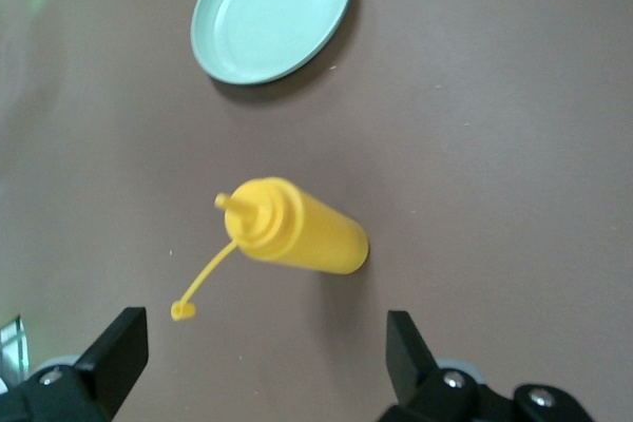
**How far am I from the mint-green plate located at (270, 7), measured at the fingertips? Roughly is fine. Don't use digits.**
thirty-eight centimetres

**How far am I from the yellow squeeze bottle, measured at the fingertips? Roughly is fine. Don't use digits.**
six centimetres

